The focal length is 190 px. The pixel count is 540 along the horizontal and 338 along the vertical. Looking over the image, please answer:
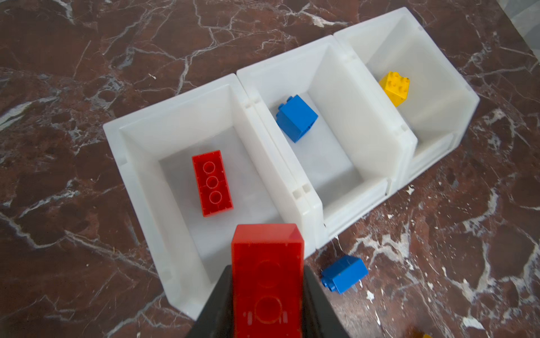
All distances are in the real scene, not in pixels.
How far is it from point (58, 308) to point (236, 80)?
0.27 m

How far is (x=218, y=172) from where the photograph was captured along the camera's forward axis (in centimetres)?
21.3

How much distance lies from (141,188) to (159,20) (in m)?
0.27

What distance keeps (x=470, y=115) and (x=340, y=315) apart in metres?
0.27

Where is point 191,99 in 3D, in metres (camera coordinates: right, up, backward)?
(-0.070, 0.058, -0.172)

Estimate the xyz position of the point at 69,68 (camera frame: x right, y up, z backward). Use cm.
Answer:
(-26.1, 12.0, -24.7)

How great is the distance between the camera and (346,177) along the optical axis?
0.26 metres

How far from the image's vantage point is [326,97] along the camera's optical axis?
25.3cm

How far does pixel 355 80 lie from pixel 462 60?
1.043ft

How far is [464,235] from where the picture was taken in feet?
0.85

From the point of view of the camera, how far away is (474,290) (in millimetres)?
241

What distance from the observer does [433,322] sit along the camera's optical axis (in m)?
0.22

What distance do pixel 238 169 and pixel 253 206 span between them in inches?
1.86

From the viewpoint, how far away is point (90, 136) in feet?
0.75

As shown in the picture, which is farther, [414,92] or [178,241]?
[414,92]

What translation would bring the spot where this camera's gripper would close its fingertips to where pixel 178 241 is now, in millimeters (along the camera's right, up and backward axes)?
(-80, -10, -75)

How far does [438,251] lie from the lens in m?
0.25

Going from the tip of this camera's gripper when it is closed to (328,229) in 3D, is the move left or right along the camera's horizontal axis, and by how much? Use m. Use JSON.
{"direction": "right", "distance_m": 0.062}

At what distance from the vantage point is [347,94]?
0.717 feet

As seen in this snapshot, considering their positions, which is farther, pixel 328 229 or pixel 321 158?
pixel 321 158

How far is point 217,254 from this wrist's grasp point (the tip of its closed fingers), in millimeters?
136

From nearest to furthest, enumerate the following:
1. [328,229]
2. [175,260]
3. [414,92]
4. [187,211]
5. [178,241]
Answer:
[175,260] → [178,241] → [328,229] → [187,211] → [414,92]

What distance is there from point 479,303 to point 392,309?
4.74 inches

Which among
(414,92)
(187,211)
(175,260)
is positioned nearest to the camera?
(175,260)

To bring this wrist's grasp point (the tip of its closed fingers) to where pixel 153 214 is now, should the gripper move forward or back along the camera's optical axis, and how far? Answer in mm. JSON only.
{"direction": "forward", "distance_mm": 52}

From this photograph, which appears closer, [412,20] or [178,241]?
[178,241]

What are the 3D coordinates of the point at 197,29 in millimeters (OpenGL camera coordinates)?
(-110, 197, -290)
